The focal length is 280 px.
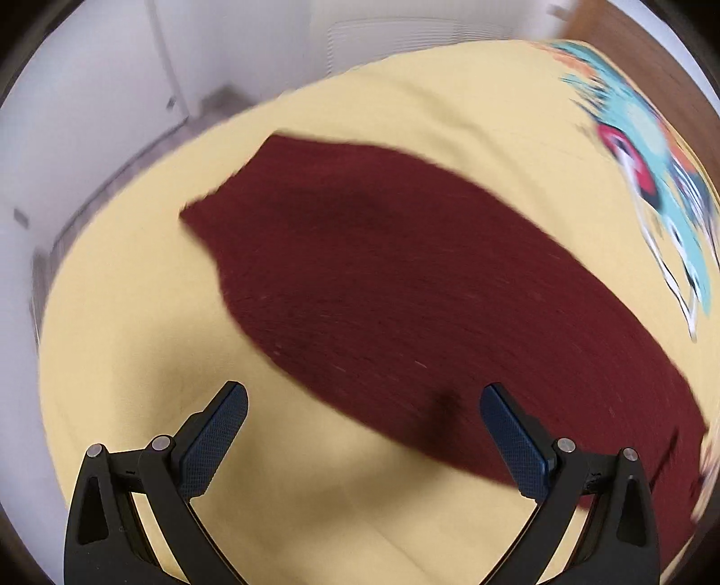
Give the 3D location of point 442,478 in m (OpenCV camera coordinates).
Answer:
(0.045, 0.099, 0.131)

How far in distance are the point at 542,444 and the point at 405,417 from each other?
83mm

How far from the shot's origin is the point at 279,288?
0.509 ft

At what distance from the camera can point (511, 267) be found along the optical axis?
0.543 feet

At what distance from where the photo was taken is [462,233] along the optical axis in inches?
6.83

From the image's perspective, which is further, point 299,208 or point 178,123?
point 178,123

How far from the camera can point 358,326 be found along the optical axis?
150 millimetres

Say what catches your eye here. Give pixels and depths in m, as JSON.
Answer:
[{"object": "sweater", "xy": [383, 279], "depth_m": 0.157}]

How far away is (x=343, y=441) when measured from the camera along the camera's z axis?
5.30 inches

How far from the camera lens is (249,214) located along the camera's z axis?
0.174 meters

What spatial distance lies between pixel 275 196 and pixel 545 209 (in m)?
0.215

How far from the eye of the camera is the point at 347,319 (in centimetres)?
15.1

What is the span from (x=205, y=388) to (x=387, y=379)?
107 millimetres

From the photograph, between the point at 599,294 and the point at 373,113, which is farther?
the point at 373,113

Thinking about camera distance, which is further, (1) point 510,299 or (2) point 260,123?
(2) point 260,123

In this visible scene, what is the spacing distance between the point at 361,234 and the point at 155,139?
175.0cm

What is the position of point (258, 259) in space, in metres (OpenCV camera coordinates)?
(-0.065, -0.027, 0.162)

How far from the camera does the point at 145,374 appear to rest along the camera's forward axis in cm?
13.9
